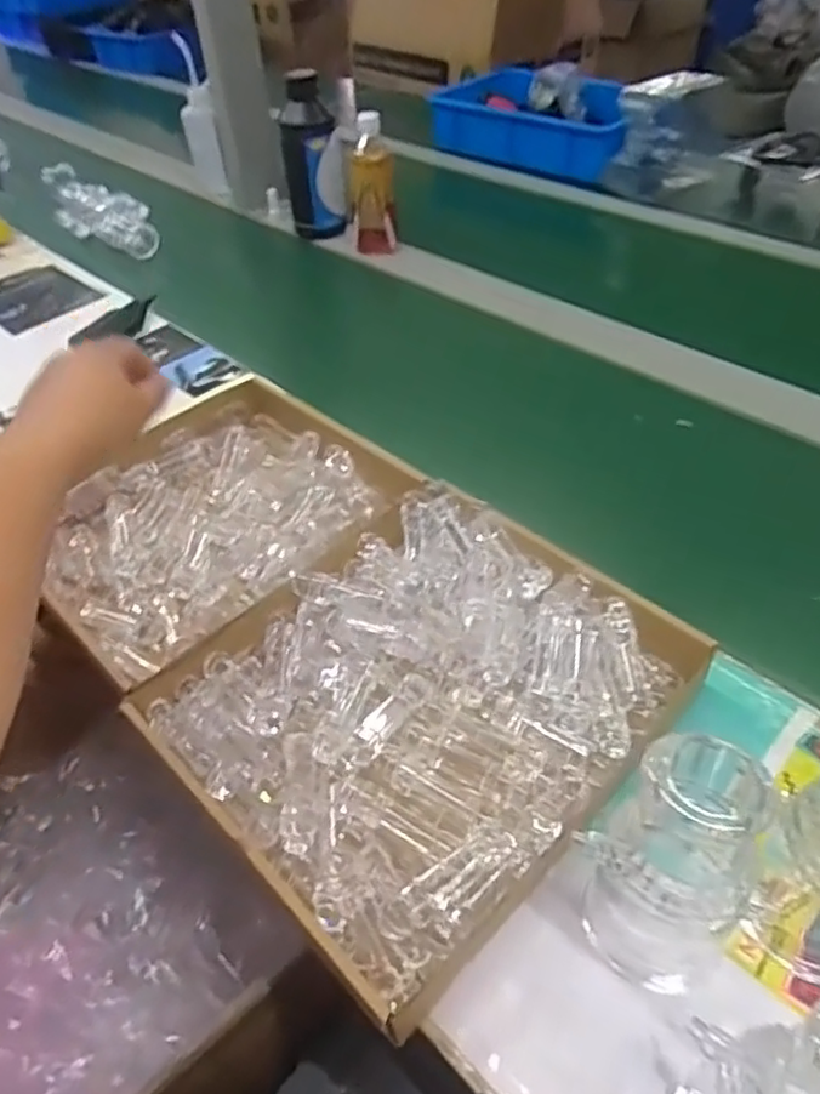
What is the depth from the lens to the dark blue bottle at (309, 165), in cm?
110.2
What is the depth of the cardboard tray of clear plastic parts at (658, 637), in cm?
52.4
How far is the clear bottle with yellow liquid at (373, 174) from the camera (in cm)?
107.8
